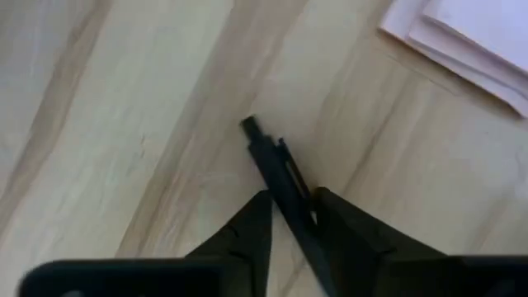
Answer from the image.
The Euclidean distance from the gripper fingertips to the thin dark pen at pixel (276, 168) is 3.7 cm.
